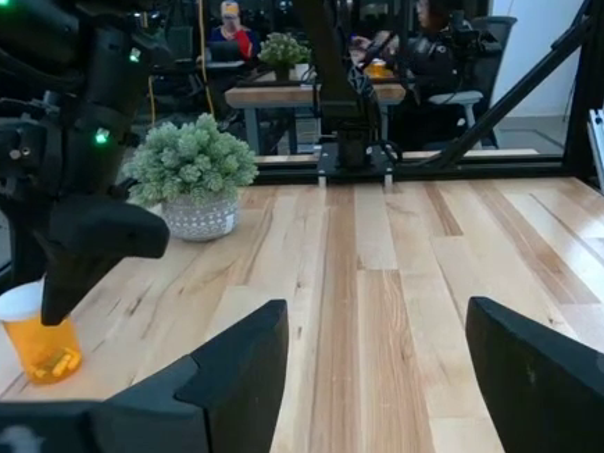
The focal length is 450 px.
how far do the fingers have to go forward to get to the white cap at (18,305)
188 mm
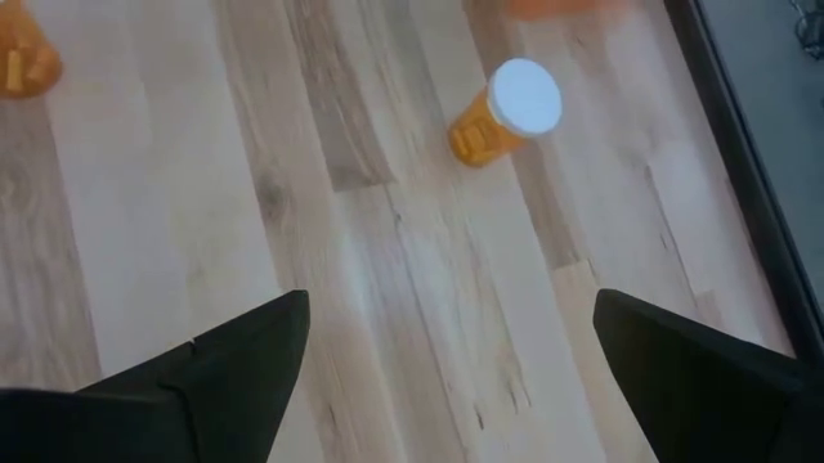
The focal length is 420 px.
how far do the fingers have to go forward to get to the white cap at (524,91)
149 mm
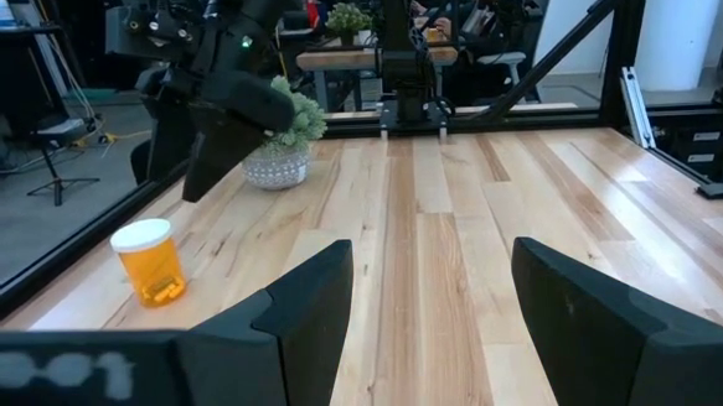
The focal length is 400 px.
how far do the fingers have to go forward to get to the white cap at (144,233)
207 mm
